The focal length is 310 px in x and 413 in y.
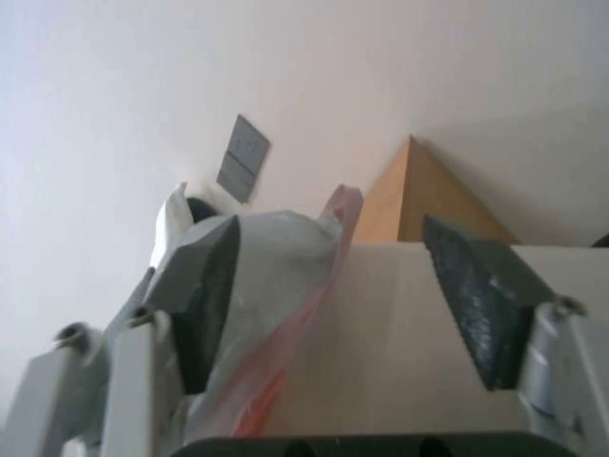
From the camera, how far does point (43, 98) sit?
0.841m

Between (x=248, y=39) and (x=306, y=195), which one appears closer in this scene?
(x=248, y=39)

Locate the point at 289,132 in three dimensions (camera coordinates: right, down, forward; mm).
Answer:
(-35, -169, 717)

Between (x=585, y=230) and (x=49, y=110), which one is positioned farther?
(x=49, y=110)

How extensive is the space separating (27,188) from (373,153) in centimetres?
116.9

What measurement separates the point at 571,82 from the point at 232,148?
689mm

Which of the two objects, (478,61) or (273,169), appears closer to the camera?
(478,61)

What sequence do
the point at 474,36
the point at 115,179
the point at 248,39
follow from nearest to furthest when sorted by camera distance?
the point at 474,36 < the point at 248,39 < the point at 115,179

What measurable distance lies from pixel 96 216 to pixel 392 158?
3.189 ft

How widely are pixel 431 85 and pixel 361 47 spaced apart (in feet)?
0.469

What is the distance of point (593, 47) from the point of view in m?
0.478

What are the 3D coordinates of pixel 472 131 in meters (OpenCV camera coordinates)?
(0.325, -0.143, 0.590)

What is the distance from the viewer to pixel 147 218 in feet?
3.219

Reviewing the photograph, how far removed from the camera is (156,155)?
857 millimetres

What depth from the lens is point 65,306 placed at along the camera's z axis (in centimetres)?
129.5

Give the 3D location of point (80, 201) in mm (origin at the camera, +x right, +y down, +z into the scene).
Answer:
(-745, -71, 1013)

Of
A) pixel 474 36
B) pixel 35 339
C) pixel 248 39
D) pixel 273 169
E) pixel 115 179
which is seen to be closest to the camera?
pixel 474 36

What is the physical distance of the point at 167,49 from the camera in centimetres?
69.8

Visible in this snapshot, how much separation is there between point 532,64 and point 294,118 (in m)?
0.448

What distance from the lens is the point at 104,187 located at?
3.151 feet

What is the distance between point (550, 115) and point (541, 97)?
0.032 m

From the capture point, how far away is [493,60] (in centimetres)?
52.7

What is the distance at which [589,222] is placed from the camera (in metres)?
0.594
